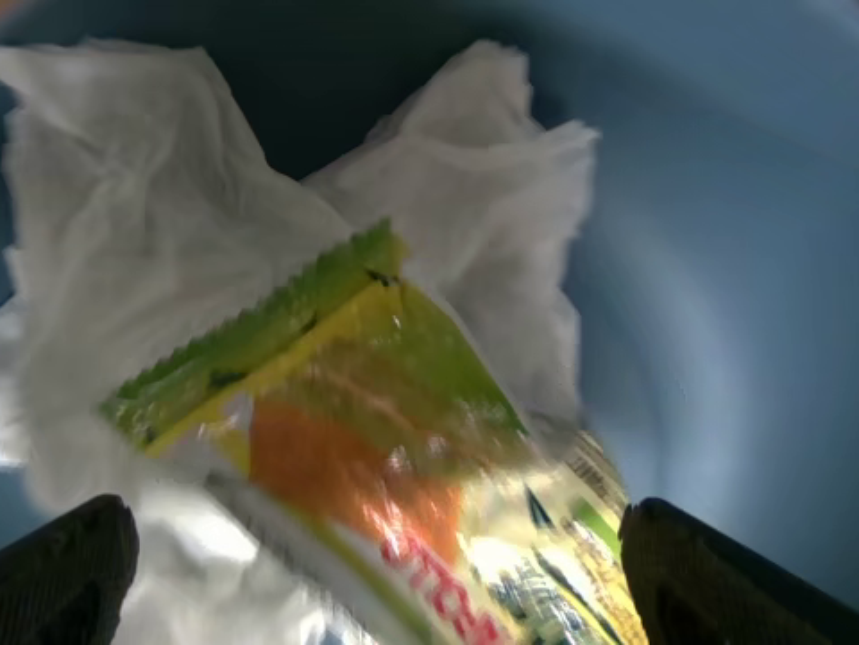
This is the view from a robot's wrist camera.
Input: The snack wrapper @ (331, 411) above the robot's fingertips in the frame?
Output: Yes.
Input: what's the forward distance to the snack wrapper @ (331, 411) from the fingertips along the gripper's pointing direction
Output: Approx. 8 mm.
